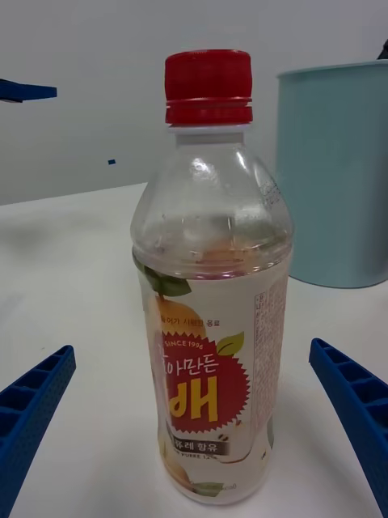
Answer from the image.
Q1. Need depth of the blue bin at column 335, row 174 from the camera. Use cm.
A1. 30.9

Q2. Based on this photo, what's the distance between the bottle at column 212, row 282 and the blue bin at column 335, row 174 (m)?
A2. 0.258

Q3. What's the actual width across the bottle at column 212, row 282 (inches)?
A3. 2.4

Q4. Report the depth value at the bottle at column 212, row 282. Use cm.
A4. 11.0

